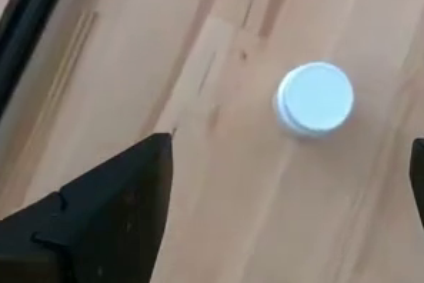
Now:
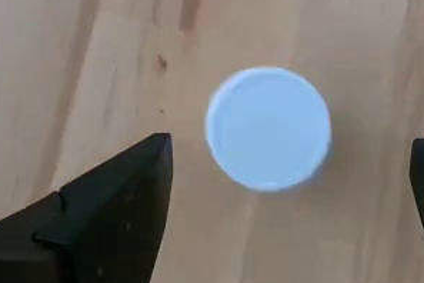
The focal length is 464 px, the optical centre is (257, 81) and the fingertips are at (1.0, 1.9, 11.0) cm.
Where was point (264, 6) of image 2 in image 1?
[317, 29]
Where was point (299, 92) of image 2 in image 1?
[341, 78]
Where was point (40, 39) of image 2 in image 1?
[168, 25]
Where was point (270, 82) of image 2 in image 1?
[326, 70]
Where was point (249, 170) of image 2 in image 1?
[301, 122]
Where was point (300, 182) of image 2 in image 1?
[325, 140]
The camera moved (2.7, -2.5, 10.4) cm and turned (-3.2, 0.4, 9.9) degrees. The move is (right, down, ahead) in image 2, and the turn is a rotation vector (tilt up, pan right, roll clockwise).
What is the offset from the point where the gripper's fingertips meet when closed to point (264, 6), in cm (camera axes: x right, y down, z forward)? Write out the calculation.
In image 1: (317, 29)
Lens distortion: small
Corrected for the turn = (317, 29) rotated by (3.2, -0.4, -9.9) degrees = (302, -7)
Shift in x = 302 - 264 = 38 px
Pixels from centre = 302 - 257 = 45 px
Depth = (focal length · move right - pixels from centre · move ahead) / shift = (464 · 2.7 - 45 · 10.4) / 38 = (1252.8 - 468) / 38 = 784.8 / 38 = 20.7 cm
Right of the camera = (x - centre x) · depth / focal length = (264 - 257) · 20.7 / 464 = 0.3 cm
Down from the camera = (y - centre y) · depth / focal length = (6 - 81) · 20.7 / 464 = -3.3 cm
From the fingertips = (right, down, depth) - fingertips = (0.3, -3.3, 20.7) - (1.0, 1.9, 11.0) = (-0.7, -5.2, 9.7) cm
Between the fingers? no
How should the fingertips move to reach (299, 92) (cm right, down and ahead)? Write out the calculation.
In image 1: (341, 78)
Lens distortion: small
Corrected for the turn = (341, 78) rotated by (3.2, -0.4, -9.9) degrees = (334, 38)
Shift in y = 38 - 92 = -54 px
Pixels from centre = 38 - 81 = -43 px
Depth = (focal length · move down - pixels from centre · move ahead) / shift = (464 · (-2.5) - (-43) · 10.4) / (-54) = (-1160 - (-447.2)) / (-54) = -712.8 / (-54) = 13.2 cm
Right of the camera = (x - centre x) · depth / focal length = (299 - 257) · 13.2 / 464 = 1.2 cm
Down from the camera = (y - centre y) · depth / focal length = (92 - 81) · 13.2 / 464 = 0.3 cm
From the fingertips = (right, down, depth) - fingertips = (1.2, 0.3, 13.2) - (1.0, 1.9, 11.0) = (0.2, -1.6, 2.2) cm
Between the fingers? no
